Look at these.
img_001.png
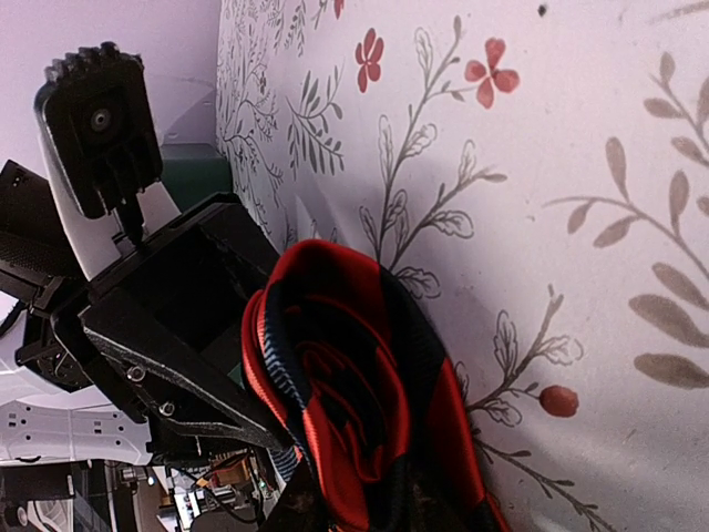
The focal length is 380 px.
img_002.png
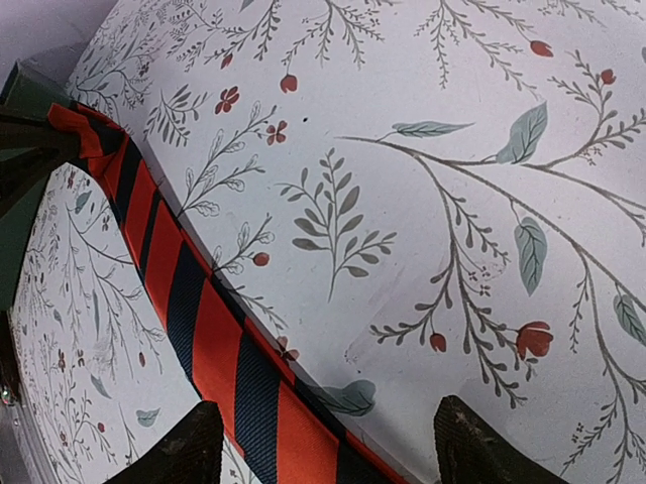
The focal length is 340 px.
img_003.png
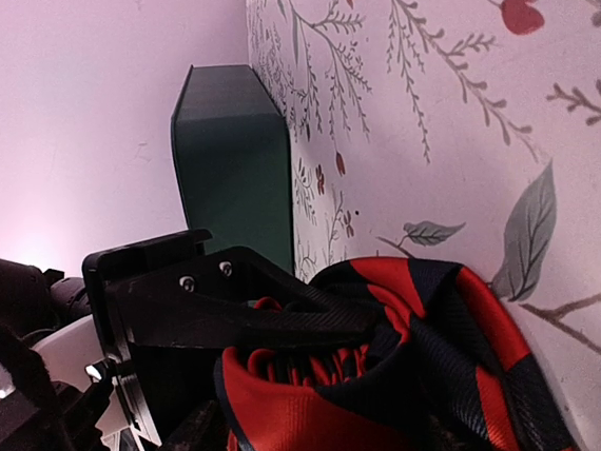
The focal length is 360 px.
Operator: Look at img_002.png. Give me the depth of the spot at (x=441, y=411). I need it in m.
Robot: That's 0.090 m.
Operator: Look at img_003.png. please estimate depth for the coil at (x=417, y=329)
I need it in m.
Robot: Its depth is about 0.080 m.
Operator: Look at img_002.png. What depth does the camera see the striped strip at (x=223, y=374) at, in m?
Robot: I'd estimate 0.127 m.
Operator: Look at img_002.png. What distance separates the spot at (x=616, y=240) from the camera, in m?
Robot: 0.080 m from the camera.
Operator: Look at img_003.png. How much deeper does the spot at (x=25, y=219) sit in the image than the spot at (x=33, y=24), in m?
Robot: By about 0.164 m.
